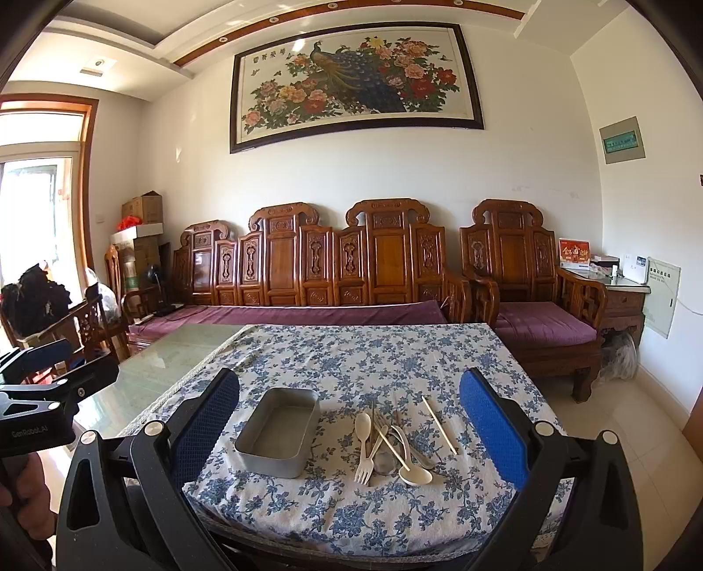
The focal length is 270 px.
1. Range to the spot at (x=308, y=395) (centimetres)? Return JSON.
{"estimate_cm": 56}
2. Please estimate how far the spot at (x=179, y=179) lies from the spot at (x=269, y=123). Give it in centimetres. Return JSON.
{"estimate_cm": 96}
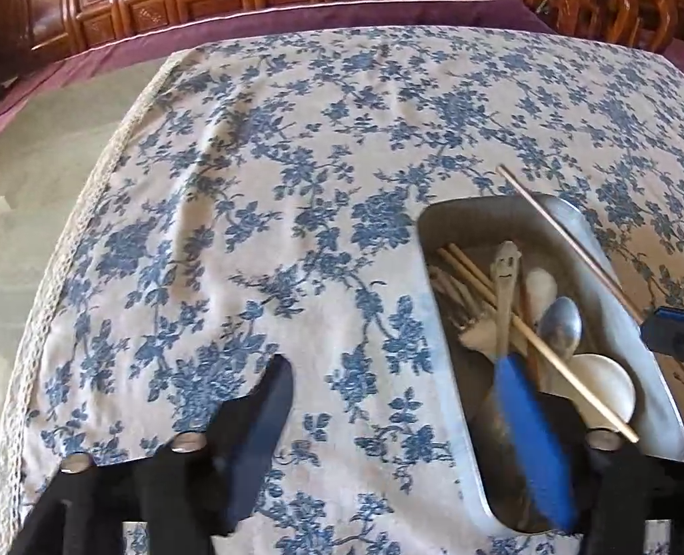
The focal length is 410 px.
3. Range to the spot at (x=297, y=554) (centimetres)? Return JSON.
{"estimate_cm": 19}
4. Please estimate how far the spot at (x=511, y=309) lies from the spot at (x=633, y=208). Give it in centimetres. Return JSON.
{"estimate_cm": 21}
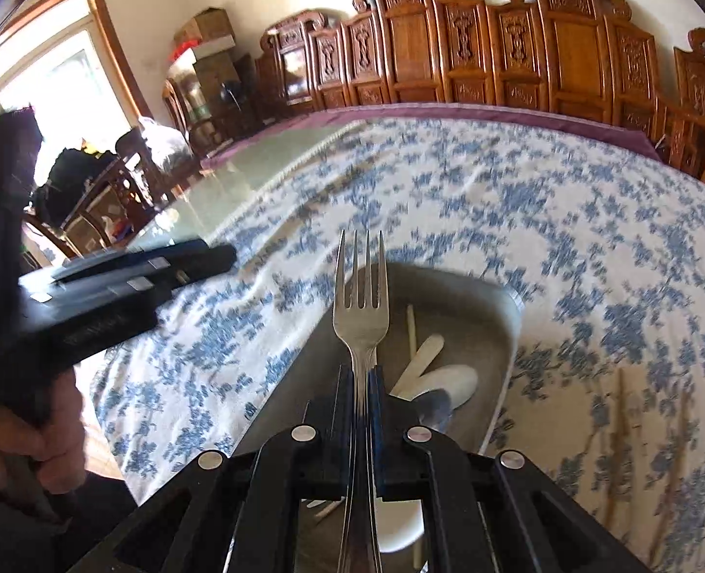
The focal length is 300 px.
5. Range to the spot at (x=407, y=50) (centimetres)? Return JSON.
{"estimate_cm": 100}
6. Please estimate how far the spot at (x=443, y=156) lies from the spot at (x=273, y=297). Give it in centimetres. Return JSON.
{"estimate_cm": 34}
